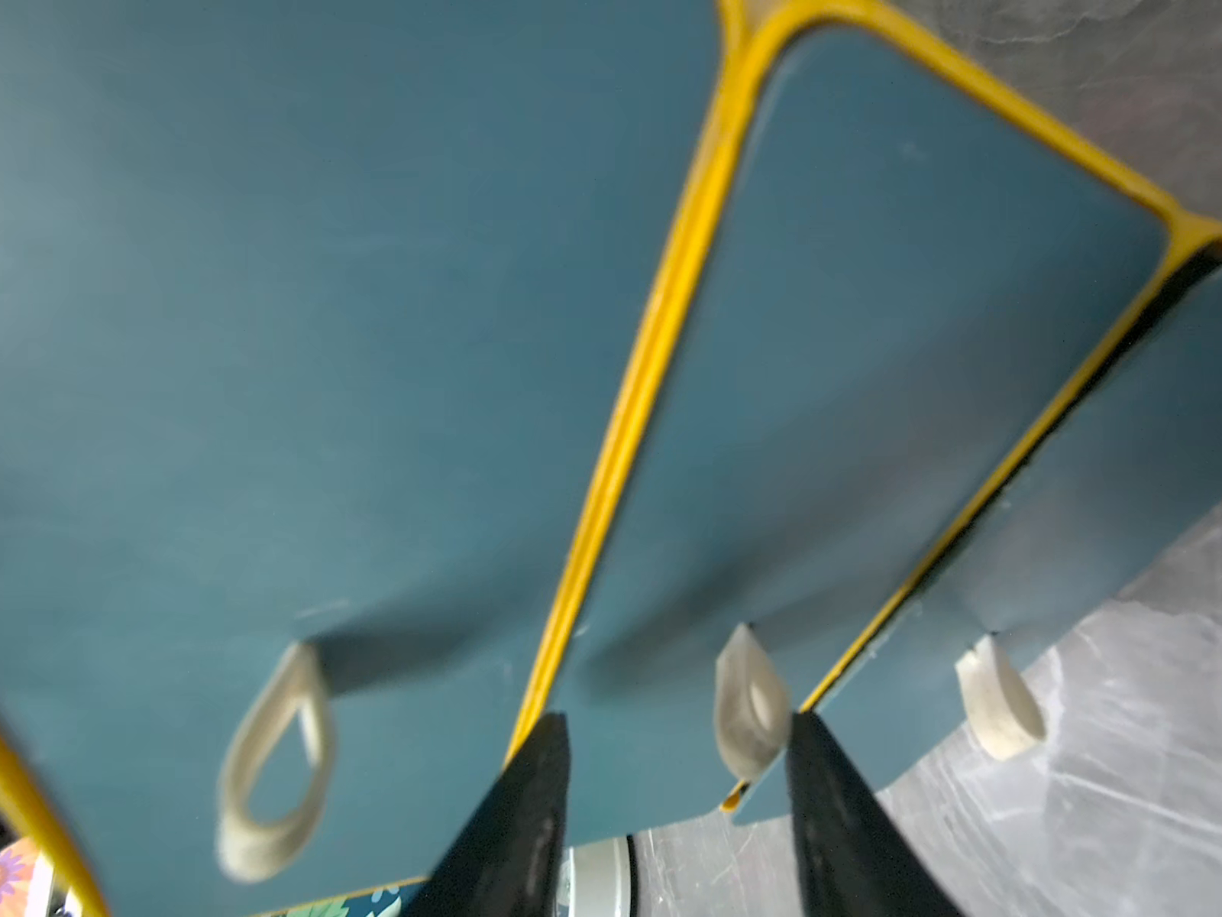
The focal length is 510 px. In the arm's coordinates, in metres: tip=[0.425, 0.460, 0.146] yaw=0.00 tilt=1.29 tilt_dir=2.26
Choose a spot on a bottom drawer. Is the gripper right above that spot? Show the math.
Bottom drawer: at (1001, 698)
Going straight down, the gripper lands at: (1082, 716)
Gap right in the image ≈ 0.012 m (measured parallel to the ground, though from here the point appears left of the landing spot)
Gap up in the image ≈ 0.006 m
Image right, in the arm's axes = (cos(yaw), sin(yaw)) = (cos(0.00), sin(0.00)) = (1.000, 0.000)
Image up, in the arm's axes = (-sin(yaw), cos(yaw)) = (0.000, 1.000)
Move = gap right × image right + gap up × image up = 0.012 × (1.000, 0.000) + 0.006 × (0.000, 1.000) = (0.012, 0.006) m
Goal = tip + move = (0.425, 0.460) + (0.012, 0.006) = (0.437, 0.466) m
Length of the move = √(0.012² + 0.006²) = 0.013 m
Lined up (within 0.02 m)? 0.013 < 0.02, so yes
